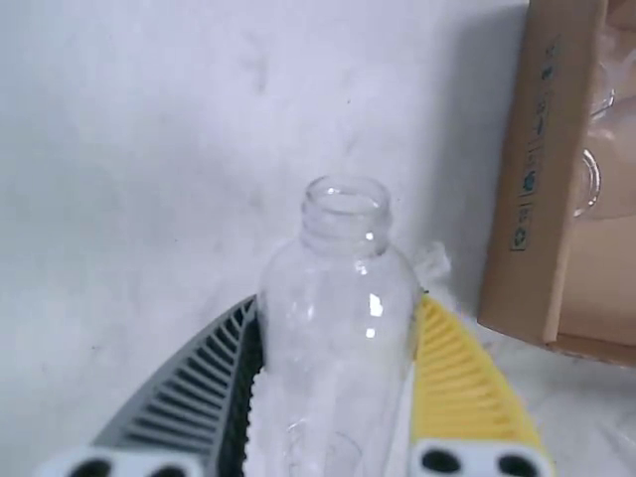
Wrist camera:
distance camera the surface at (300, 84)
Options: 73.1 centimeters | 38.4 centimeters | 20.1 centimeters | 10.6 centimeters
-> 20.1 centimeters
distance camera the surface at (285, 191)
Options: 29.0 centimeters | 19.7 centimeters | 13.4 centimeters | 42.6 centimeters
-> 19.7 centimeters
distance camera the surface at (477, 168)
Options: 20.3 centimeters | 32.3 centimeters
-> 20.3 centimeters
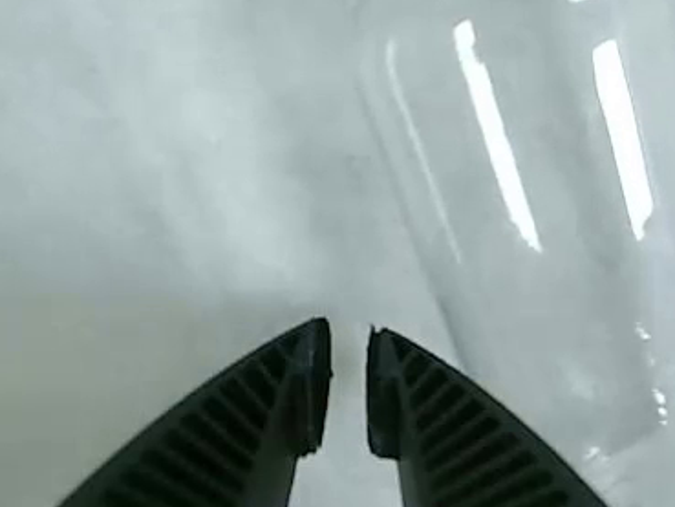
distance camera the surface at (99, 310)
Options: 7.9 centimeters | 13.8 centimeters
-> 13.8 centimeters
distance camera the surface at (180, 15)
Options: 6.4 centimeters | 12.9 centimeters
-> 12.9 centimeters
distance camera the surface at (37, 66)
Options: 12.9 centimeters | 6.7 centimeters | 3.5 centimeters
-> 12.9 centimeters
